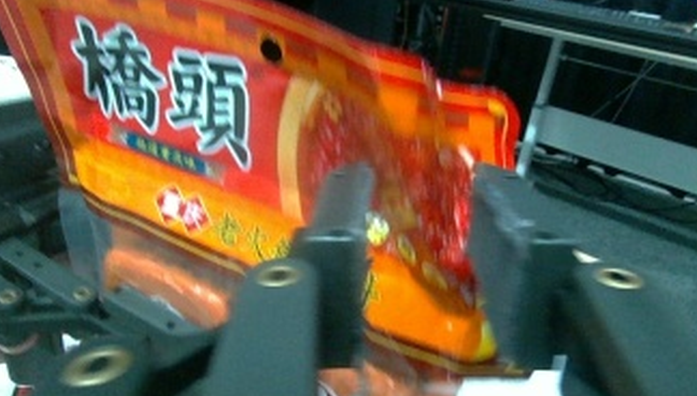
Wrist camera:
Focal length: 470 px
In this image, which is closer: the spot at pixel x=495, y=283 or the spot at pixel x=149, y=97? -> the spot at pixel x=495, y=283
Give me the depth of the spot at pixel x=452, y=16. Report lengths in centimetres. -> around 210.1 cm
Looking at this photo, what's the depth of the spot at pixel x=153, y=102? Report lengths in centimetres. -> around 15.5 cm
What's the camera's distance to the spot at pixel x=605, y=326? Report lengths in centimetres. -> around 5.9 cm
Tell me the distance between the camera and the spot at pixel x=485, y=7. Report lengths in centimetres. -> around 116.6 cm
